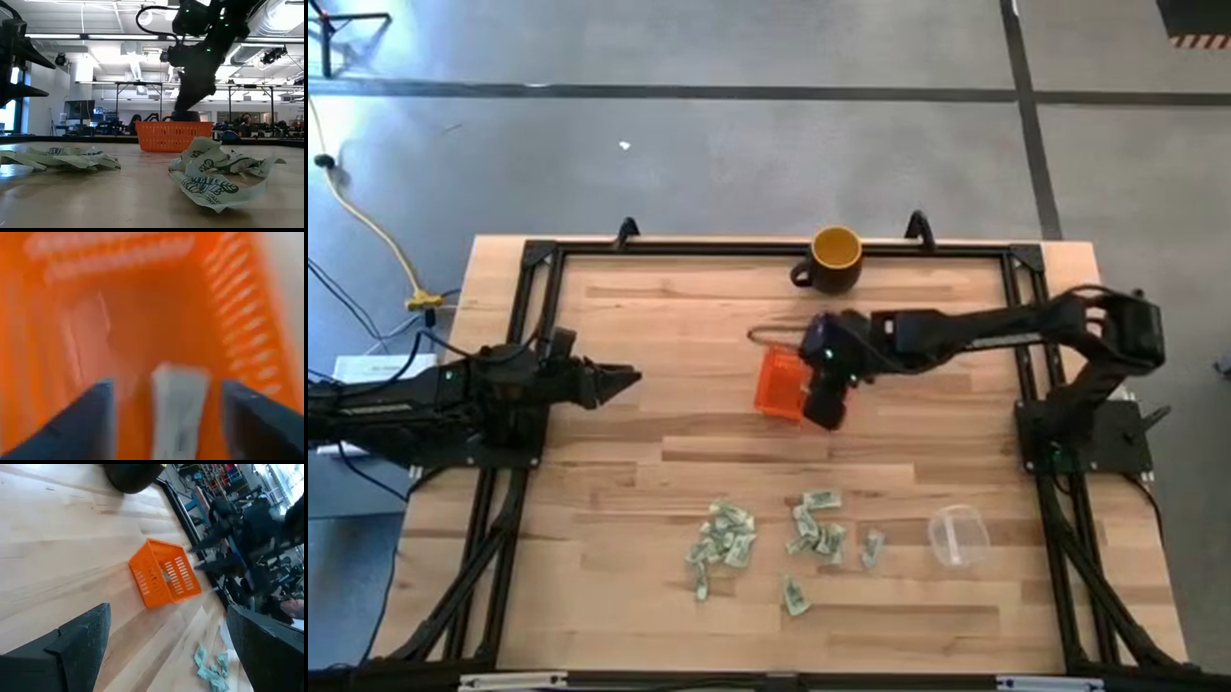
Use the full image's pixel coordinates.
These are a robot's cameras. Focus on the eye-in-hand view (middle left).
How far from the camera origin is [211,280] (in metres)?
0.196

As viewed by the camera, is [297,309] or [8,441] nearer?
[8,441]

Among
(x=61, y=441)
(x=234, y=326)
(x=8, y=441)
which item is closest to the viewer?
(x=61, y=441)

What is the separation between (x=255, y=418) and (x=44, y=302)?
15.0 cm

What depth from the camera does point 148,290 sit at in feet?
0.674

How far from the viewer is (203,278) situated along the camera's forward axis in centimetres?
20.1

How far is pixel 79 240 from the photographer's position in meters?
0.167

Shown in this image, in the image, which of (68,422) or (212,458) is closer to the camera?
(68,422)

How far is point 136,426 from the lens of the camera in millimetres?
193

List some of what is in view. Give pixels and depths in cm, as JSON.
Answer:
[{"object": "orange basket", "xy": [137, 340], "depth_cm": 20.1}]

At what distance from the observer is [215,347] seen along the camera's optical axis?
20.0 centimetres

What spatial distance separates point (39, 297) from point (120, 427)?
8.2 cm

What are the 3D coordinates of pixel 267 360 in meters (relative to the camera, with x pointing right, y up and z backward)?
(0.048, -0.006, -0.156)

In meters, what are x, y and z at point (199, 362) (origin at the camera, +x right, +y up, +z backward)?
(0.025, -0.009, -0.199)

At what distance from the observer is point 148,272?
0.201 meters

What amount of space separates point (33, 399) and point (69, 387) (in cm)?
3.2

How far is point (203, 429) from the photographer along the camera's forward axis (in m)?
0.192
